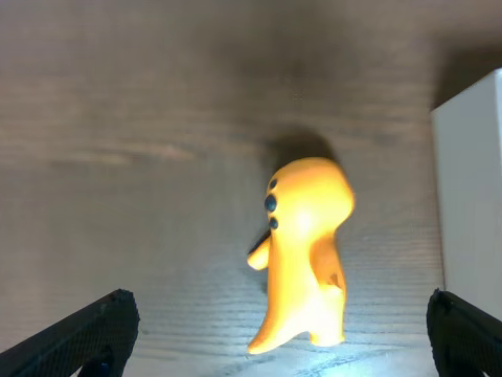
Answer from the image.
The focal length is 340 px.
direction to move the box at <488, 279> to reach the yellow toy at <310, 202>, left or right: left
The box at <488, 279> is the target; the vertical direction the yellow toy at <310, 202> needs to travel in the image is down.
